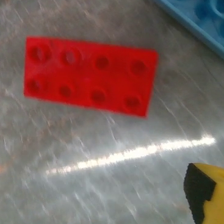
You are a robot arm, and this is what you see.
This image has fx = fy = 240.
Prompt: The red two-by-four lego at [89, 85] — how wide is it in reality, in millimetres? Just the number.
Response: 32

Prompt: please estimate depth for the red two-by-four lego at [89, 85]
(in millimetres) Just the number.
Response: 115

